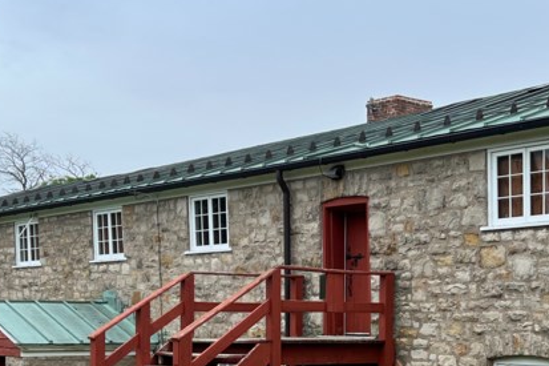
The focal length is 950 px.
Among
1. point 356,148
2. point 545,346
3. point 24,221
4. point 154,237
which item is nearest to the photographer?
point 545,346

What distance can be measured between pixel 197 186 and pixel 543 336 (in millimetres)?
6988

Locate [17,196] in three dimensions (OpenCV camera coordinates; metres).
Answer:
(-6.45, 0.33, 23.73)

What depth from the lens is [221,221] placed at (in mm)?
16266

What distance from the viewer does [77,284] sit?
19451 mm

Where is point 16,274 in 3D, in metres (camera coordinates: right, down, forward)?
(-5.91, 2.10, 21.48)

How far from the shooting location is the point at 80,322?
17.2 m

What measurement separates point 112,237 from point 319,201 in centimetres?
586

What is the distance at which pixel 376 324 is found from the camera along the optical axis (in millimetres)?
13525

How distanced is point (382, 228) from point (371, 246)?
33 cm

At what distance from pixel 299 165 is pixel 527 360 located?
4565mm

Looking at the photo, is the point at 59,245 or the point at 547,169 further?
the point at 59,245

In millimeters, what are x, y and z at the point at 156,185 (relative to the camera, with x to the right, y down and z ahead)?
(-2135, 53, 17123)

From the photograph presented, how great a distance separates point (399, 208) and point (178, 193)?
16.5 feet

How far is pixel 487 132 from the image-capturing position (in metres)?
12.2

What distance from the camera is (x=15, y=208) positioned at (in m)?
21.3

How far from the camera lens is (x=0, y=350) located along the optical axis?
51.2ft

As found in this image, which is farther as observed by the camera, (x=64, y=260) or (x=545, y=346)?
(x=64, y=260)

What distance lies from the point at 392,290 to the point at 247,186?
11.3 feet

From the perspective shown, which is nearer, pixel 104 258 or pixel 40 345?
pixel 40 345

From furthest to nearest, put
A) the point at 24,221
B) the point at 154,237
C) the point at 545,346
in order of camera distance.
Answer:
the point at 24,221, the point at 154,237, the point at 545,346

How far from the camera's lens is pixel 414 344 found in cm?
1302

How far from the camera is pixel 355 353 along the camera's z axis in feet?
42.7
